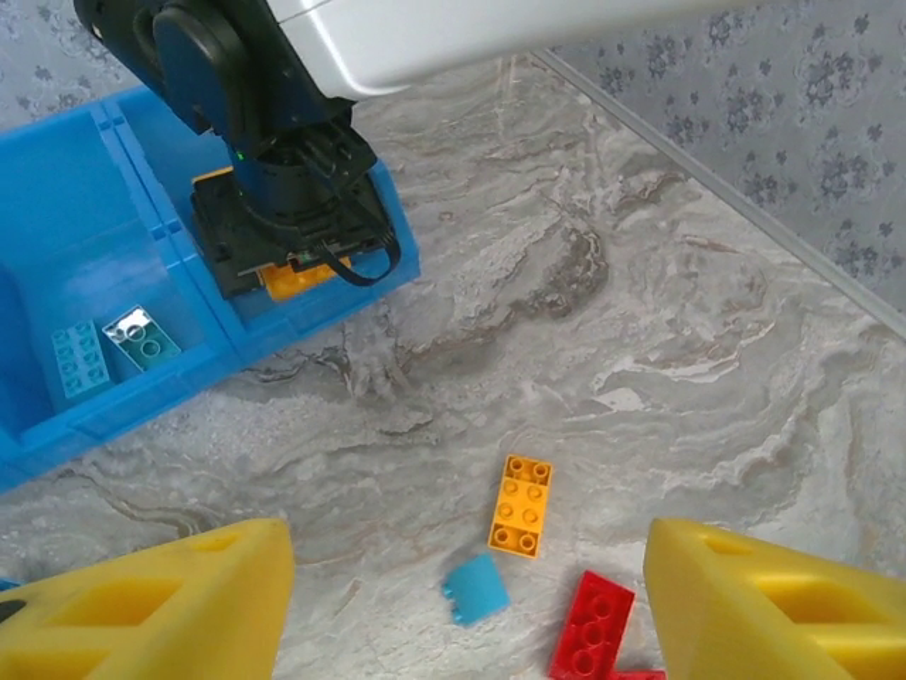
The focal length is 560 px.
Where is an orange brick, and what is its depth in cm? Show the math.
Position in the image: (523, 505)
Edges: (512, 553), (532, 459)
Size in pixels = sqrt((532 - 512)**2 + (553 - 459)**2) = 96 px
Actual size ~ 6.2 cm
Depth = focal length * actual size / size in pixels = 560 * 6.2 / 96 = 36.2 cm
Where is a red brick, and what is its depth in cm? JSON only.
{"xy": [595, 626], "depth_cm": 32.3}
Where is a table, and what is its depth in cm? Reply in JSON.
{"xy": [637, 284], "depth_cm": 47.9}
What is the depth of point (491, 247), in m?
0.502
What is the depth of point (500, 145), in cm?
57.5
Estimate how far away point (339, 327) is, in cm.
45.7
